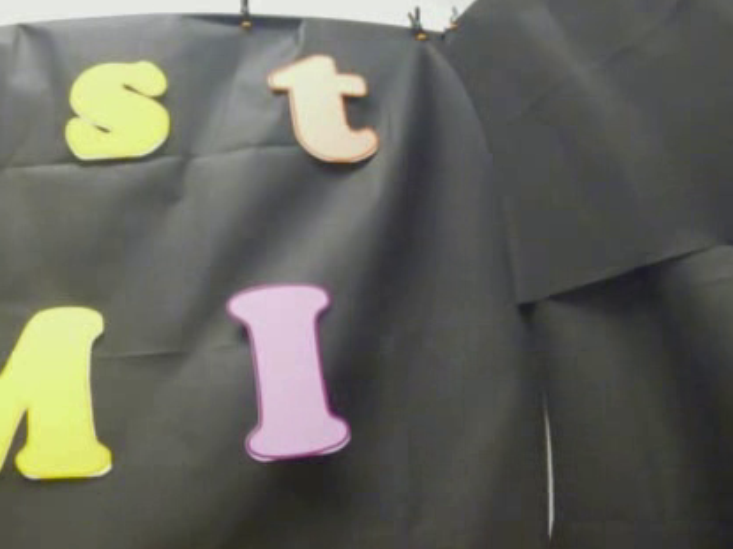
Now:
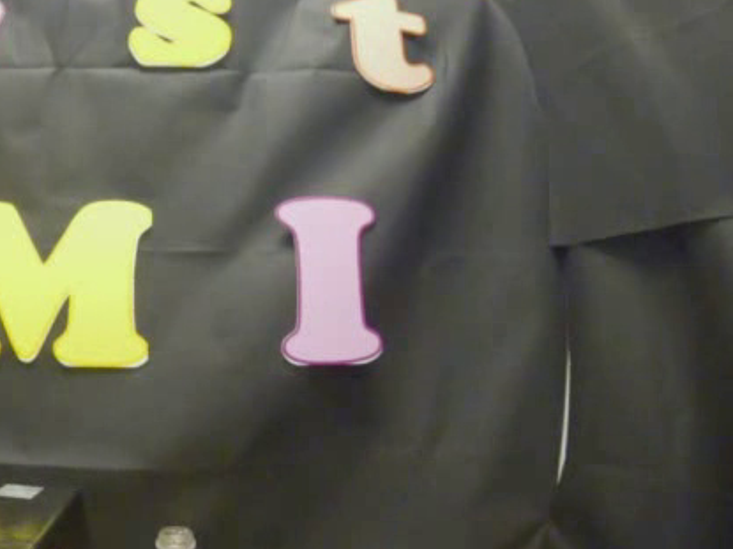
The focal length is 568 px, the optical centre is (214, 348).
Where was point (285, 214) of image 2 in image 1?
[237, 307]
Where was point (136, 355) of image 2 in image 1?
[100, 464]
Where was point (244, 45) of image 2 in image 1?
[183, 127]
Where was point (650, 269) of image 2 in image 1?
[620, 316]
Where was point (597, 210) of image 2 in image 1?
[559, 262]
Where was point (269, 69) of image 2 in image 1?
[210, 152]
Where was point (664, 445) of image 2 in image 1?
[653, 497]
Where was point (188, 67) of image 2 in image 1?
[127, 158]
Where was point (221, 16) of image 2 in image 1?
[157, 99]
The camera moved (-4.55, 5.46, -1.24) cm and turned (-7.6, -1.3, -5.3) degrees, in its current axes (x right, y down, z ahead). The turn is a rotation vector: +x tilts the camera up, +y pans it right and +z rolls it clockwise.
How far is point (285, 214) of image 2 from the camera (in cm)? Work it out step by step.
Same point in image 1: (237, 307)
Lens distortion: too large to triangulate
Depth by eye ≈ 87.9 cm
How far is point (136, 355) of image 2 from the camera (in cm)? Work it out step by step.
Same point in image 1: (100, 464)
Lens distortion: too large to triangulate
Depth by eye ≈ 86.1 cm
